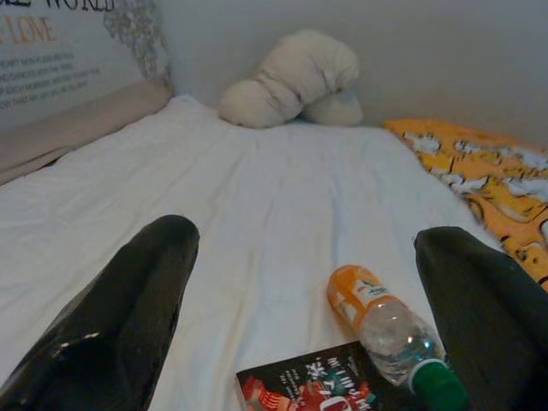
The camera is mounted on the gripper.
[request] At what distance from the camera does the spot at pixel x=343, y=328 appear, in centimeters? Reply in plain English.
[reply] The spot at pixel x=343, y=328 appears at a camera distance of 35 centimeters.
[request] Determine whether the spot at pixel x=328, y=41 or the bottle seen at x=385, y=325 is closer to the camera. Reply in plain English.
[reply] Checking the spot at pixel x=328, y=41 against the bottle seen at x=385, y=325, the one with less depth is the bottle seen at x=385, y=325.
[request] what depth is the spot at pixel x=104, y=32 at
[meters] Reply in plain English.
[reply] The spot at pixel x=104, y=32 has a depth from the camera of 0.83 meters.
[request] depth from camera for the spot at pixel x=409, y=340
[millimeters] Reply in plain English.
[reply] The spot at pixel x=409, y=340 is at a depth of 287 millimeters.
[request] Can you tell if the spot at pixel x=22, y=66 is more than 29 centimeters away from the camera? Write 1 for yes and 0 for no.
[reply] 1
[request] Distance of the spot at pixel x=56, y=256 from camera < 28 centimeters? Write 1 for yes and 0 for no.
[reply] 0
